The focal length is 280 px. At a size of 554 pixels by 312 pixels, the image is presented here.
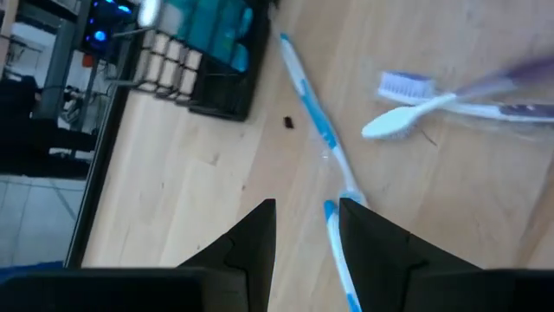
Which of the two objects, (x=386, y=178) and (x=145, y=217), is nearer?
(x=386, y=178)

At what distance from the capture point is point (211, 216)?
284 millimetres

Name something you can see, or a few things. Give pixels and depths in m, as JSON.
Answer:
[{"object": "blue toothbrush", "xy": [322, 130], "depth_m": 0.208}]

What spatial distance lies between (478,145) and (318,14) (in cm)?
15.5

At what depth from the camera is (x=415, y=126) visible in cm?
17.0

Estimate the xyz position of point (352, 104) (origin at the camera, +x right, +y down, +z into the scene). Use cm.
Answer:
(5.2, -3.8, 19.9)

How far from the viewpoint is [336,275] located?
19.2 centimetres

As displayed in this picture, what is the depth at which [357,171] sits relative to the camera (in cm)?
19.1

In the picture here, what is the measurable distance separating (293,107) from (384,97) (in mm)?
76

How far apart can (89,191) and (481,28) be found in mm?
528

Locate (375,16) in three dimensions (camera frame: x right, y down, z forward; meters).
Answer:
(0.067, -0.100, 0.195)

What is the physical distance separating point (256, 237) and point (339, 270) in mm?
135

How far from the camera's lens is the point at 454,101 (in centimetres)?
15.8

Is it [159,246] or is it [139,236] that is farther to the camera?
[139,236]

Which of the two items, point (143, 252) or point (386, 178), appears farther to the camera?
point (143, 252)

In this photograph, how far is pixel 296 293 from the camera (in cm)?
21.0

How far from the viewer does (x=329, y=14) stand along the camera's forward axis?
221 millimetres

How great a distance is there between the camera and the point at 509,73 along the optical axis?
144 millimetres
